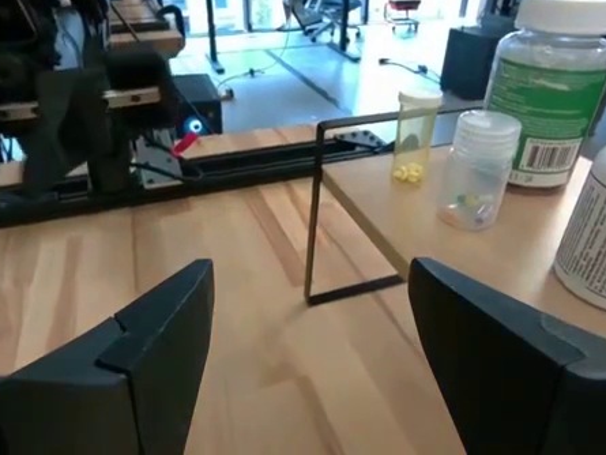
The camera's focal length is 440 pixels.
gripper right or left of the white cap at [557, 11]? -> left
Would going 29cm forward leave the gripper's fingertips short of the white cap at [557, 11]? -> No.
